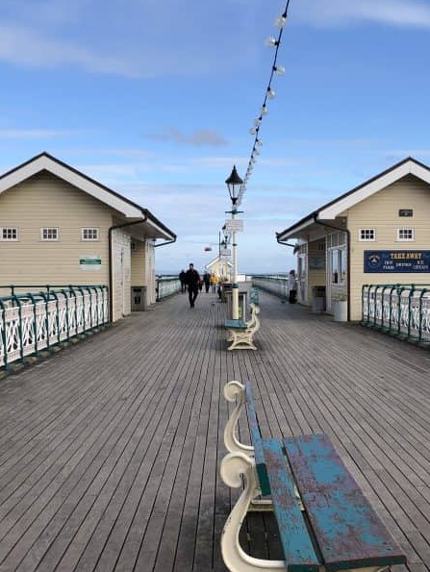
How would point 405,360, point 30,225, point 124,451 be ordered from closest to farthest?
point 124,451 → point 405,360 → point 30,225

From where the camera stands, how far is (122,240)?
72.3 ft

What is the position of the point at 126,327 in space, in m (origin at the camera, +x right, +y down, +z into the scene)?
(-2.37, 1.13, 18.46)

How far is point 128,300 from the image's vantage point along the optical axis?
23.9m

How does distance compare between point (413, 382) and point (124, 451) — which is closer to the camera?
point (124, 451)

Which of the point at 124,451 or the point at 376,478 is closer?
the point at 376,478

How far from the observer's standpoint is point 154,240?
3117 cm

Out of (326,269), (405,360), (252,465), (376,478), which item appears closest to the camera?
(252,465)

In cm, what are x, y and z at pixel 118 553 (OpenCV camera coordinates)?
(-52, 144, 363)

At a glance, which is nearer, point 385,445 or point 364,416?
point 385,445

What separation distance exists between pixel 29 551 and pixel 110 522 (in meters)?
0.54

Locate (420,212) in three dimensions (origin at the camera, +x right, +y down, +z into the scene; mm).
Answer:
(6067, -2150, 19736)

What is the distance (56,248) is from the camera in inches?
777

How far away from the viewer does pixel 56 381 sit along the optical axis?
31.1ft

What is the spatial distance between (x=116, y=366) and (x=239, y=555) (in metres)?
8.46

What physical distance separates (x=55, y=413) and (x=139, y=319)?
548 inches

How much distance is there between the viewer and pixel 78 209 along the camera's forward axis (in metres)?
19.7

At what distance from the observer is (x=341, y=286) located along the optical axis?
68.2 feet

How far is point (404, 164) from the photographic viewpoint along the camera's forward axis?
62.5 ft

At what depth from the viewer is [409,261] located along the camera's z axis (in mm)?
19796

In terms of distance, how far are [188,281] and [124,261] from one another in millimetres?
6428

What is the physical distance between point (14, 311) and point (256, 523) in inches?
295

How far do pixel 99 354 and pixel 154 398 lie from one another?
15.5 feet
